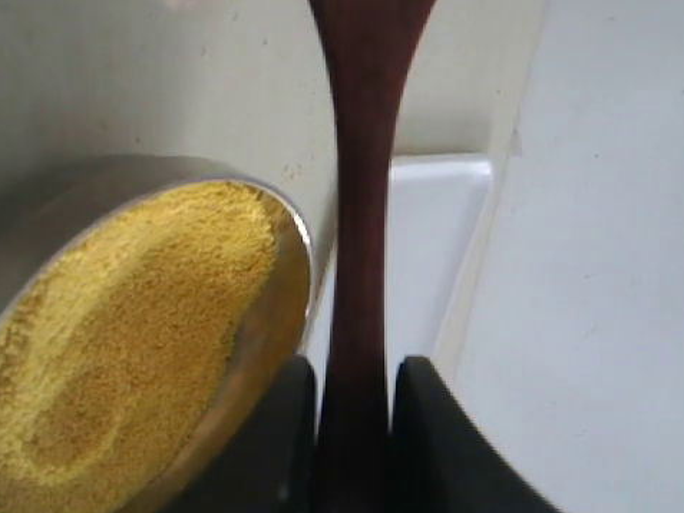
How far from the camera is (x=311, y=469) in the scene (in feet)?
0.33

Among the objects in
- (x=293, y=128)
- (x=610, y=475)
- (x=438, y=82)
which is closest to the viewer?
(x=293, y=128)

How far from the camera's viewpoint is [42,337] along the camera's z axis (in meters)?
0.19

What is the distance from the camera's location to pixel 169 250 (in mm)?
241

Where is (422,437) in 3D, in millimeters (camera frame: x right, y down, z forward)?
(10, 23, 91)

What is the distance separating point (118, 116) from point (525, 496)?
20.5 centimetres

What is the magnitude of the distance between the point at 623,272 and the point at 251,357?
360 millimetres

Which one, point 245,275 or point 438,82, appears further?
point 438,82

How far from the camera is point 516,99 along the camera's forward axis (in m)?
0.53

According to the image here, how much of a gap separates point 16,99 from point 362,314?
0.514 feet

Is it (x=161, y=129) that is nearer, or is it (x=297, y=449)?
(x=297, y=449)

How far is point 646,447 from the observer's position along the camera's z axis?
22.88 inches

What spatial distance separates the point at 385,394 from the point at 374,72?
0.05 m

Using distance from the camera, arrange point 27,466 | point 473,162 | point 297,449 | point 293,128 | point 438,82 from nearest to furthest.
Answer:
point 297,449 → point 27,466 → point 293,128 → point 438,82 → point 473,162

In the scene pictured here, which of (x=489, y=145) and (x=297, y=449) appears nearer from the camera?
(x=297, y=449)

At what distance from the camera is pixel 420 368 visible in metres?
0.11

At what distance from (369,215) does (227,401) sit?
19.2cm

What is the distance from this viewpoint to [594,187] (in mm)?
529

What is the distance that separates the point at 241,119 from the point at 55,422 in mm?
138

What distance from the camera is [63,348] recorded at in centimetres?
21.4

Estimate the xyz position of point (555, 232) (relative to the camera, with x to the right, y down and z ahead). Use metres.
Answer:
(0.172, -0.019, 0.565)

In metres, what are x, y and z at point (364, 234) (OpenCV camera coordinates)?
(0.003, -0.003, 0.107)

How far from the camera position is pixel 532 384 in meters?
0.63
